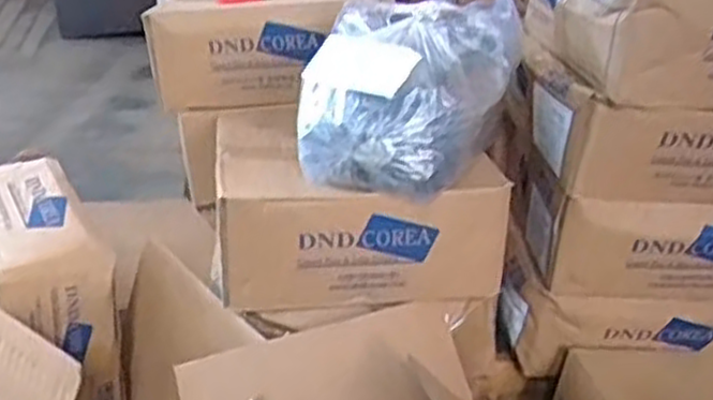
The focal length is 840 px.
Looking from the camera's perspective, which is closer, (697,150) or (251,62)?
(697,150)

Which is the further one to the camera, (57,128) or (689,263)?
(57,128)

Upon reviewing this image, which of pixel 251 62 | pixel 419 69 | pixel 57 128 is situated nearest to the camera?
pixel 419 69

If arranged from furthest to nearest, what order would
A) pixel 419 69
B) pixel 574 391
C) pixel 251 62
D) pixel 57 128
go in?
pixel 57 128 → pixel 251 62 → pixel 574 391 → pixel 419 69

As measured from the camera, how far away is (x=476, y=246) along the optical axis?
0.980 metres

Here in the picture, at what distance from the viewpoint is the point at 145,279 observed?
1140 mm

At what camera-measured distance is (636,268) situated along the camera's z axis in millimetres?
1008

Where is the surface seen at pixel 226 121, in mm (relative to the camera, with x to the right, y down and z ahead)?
(-172, -104, 1117)

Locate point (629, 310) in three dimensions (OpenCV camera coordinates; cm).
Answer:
(33.4, 13.5, 103.3)

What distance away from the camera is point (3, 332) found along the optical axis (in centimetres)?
93.6

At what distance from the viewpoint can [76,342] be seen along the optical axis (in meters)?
1.010

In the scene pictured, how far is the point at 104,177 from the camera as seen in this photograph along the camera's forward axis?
1.977 m

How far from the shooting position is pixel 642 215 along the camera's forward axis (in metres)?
0.980

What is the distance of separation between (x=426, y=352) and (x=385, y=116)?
267 mm

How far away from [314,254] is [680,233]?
438mm

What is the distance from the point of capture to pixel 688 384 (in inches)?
41.29

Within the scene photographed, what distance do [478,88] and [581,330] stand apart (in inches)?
13.43

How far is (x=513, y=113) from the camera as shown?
117.4 cm

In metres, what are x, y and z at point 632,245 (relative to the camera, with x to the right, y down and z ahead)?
(0.326, 0.053, 0.998)

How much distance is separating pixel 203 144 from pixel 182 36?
5.88 inches

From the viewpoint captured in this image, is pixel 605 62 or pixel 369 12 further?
pixel 369 12

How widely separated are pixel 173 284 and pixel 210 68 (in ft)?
0.989

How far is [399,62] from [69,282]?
46.2cm
